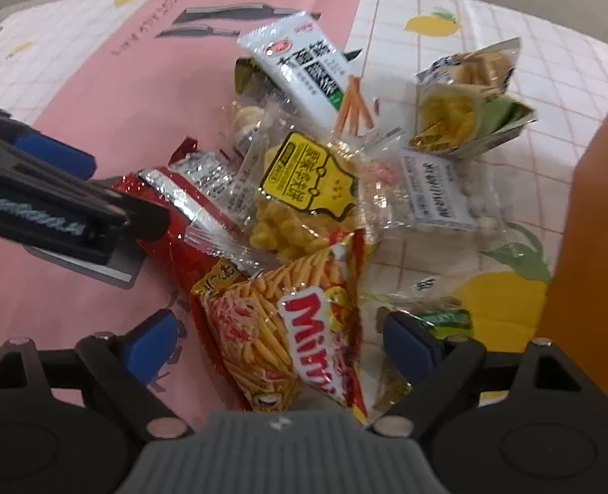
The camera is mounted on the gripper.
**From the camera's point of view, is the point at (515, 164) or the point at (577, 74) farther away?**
The point at (577, 74)

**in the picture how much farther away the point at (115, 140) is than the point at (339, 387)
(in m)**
0.134 meters

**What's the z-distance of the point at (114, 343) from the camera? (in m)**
0.088 meters

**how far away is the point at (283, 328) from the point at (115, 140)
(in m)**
0.236 meters

